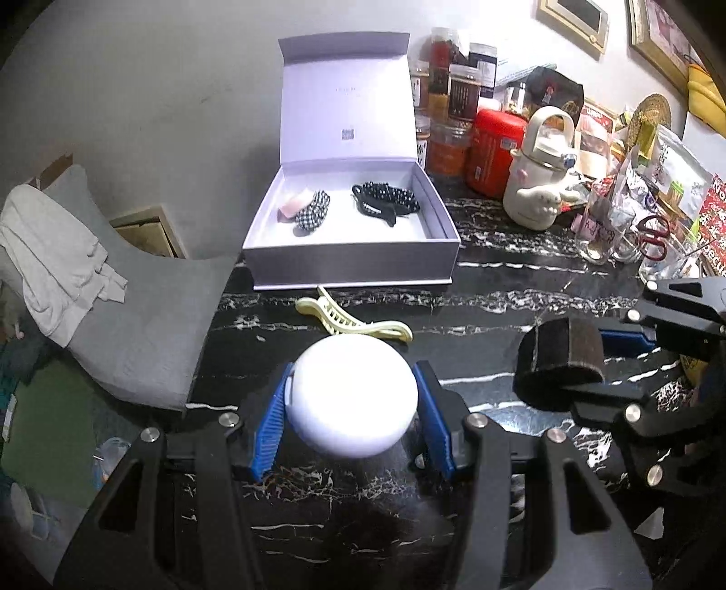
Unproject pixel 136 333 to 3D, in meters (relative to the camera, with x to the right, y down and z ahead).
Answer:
(-0.577, 0.113, 0.567)

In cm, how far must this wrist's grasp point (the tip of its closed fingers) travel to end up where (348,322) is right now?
12.3

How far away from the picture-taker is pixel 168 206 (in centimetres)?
70.0

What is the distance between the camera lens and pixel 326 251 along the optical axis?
0.269 metres

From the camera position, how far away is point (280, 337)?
261 millimetres

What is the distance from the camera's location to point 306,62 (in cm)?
36.9

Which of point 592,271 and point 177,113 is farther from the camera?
point 177,113

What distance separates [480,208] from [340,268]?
0.284 metres

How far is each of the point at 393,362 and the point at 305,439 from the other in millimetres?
42

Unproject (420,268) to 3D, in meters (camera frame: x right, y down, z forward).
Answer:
(0.070, -0.024, 0.288)

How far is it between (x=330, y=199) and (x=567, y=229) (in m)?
0.427

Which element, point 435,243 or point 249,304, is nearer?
point 435,243

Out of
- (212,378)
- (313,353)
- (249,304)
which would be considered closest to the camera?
(313,353)

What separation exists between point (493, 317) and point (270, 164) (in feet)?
2.032

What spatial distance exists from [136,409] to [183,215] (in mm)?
711

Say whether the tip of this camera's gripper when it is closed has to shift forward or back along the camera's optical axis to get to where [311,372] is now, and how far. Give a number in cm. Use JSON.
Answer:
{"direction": "back", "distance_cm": 4.0}

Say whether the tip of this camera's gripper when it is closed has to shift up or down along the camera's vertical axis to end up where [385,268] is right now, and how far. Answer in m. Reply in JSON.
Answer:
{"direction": "up", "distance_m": 0.058}

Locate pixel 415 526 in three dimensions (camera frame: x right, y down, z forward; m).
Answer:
(0.044, 0.169, 0.143)

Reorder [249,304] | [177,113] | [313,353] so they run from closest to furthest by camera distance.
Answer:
[313,353] < [249,304] < [177,113]

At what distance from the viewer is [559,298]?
0.282 metres

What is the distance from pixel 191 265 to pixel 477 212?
0.789 metres

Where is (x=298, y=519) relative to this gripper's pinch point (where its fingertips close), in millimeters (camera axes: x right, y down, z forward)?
(-40, 131, 18)

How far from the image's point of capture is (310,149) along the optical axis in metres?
0.404

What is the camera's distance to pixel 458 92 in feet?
1.195

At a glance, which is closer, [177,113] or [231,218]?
[177,113]

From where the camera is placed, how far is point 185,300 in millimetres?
662

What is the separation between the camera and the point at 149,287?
2.203ft
